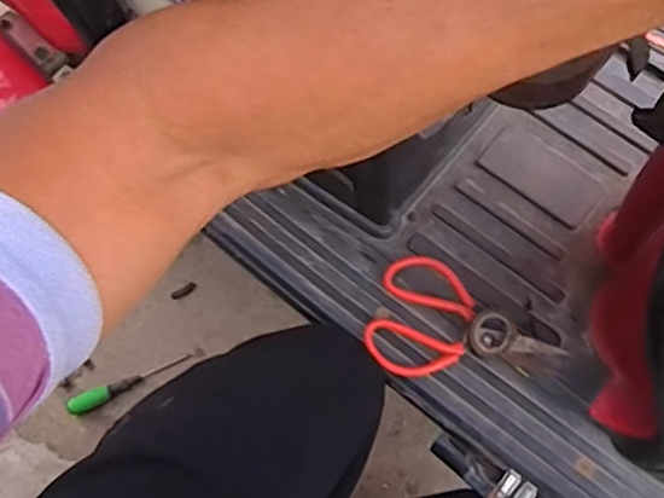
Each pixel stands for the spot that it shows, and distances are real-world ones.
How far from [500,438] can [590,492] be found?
3.64 inches

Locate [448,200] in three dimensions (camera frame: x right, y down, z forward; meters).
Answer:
(0.129, -0.054, 0.766)

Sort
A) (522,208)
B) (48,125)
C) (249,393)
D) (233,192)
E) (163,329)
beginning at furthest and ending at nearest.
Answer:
1. (163,329)
2. (522,208)
3. (249,393)
4. (233,192)
5. (48,125)

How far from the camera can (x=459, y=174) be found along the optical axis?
0.77 meters

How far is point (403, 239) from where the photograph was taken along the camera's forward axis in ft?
2.46

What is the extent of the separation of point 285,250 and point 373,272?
3.94 inches

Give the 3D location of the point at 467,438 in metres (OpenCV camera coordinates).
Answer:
(0.134, 0.187, 0.681)

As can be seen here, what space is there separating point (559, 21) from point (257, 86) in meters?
0.11

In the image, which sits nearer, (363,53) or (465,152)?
(363,53)

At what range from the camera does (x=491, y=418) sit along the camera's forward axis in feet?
2.22

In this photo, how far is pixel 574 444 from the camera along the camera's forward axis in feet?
2.17

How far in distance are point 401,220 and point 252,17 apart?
529 millimetres

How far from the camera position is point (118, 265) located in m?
0.24

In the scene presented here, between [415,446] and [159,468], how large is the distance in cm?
42.3

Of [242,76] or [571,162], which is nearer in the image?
[242,76]

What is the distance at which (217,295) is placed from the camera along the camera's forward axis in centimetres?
99.1

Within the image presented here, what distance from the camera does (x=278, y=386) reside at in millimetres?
601

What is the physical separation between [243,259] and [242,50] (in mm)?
542

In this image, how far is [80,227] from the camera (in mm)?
230

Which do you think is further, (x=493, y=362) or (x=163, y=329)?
(x=163, y=329)

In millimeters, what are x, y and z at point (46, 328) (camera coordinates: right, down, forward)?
(-93, 26, 224)

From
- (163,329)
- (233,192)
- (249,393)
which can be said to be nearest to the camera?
(233,192)

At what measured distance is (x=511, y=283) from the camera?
72.7cm
